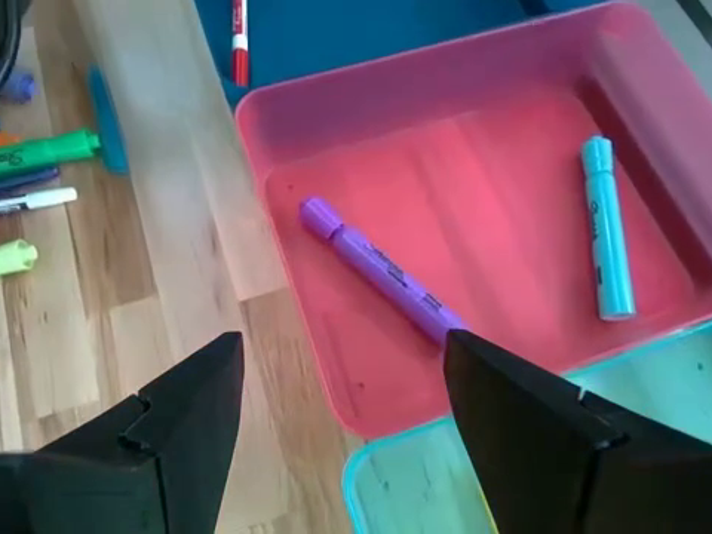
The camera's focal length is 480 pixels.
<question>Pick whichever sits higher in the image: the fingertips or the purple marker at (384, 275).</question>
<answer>the purple marker at (384, 275)</answer>
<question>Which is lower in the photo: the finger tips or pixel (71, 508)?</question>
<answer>pixel (71, 508)</answer>
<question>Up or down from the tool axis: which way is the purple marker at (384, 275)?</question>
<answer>down</answer>
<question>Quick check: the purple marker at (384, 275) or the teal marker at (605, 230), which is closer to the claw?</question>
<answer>the purple marker</answer>
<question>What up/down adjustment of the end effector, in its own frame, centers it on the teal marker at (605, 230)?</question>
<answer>down by 2.6 cm</answer>
